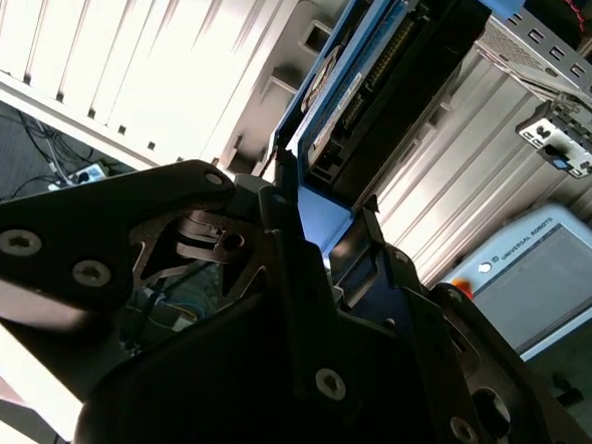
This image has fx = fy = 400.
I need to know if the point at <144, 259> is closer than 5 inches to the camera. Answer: yep
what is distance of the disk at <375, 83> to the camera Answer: In this image, the depth of the disk at <375, 83> is roughly 4.9 inches.
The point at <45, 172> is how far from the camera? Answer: The point at <45, 172> has a depth from the camera of 55.8 inches.
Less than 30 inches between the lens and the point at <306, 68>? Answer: yep
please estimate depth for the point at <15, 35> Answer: By my estimate, the point at <15, 35> is 17.2 inches from the camera.
